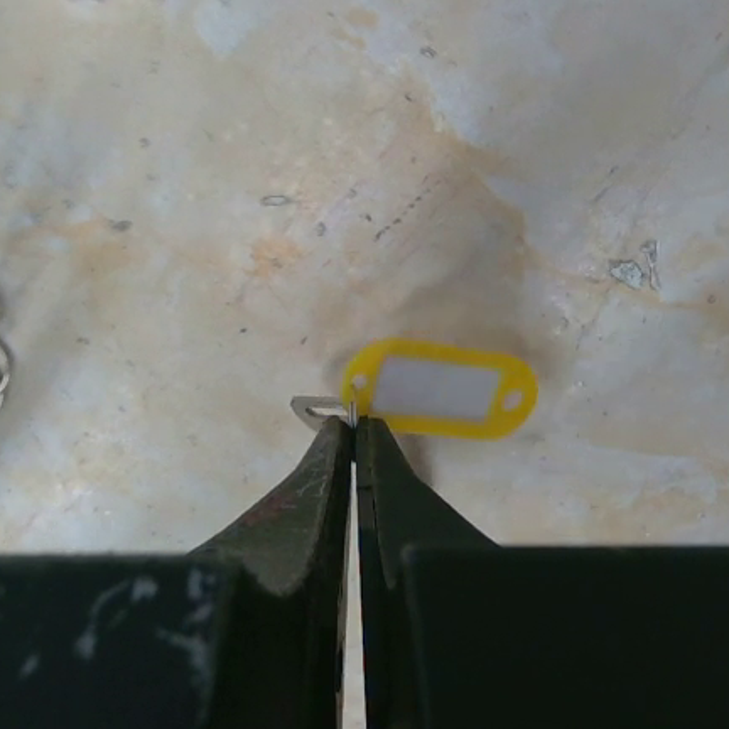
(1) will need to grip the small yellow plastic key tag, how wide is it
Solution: 2.4 centimeters
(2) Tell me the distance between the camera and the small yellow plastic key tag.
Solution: 17.0 centimeters
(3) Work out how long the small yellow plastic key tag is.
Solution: 5.0 centimeters
